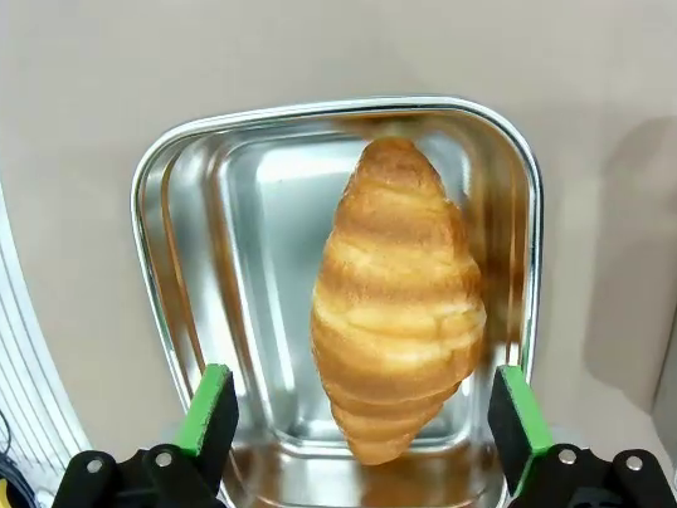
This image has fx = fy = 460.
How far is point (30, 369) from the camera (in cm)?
42.6
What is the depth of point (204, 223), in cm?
17.1
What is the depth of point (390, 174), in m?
0.154
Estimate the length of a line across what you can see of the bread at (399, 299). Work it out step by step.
True size ≈ 6.2 cm
Endpoints: (314, 308), (482, 291)
Apparent size = √((482 − 314)² + (308 − 291)²) = 169 px
